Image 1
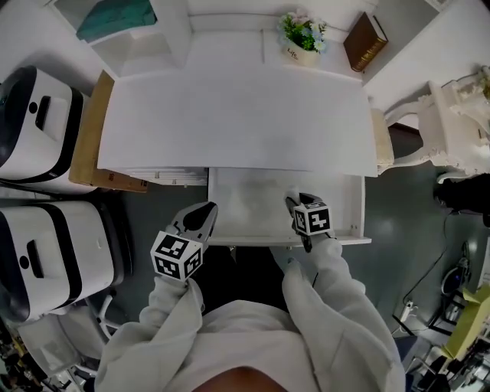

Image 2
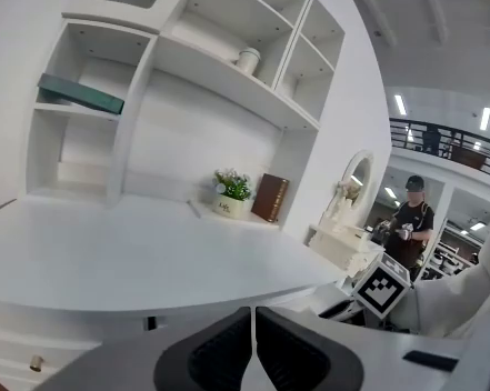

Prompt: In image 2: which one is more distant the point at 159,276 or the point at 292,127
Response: the point at 292,127

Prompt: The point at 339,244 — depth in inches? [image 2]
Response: 43.0 inches

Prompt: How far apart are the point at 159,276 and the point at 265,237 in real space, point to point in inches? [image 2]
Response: 17.1 inches

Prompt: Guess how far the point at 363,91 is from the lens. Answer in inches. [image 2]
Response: 47.4 inches

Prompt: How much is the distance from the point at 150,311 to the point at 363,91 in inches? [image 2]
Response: 74.4 inches

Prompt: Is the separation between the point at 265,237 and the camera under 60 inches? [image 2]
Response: yes

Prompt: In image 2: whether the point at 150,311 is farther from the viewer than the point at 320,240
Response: no

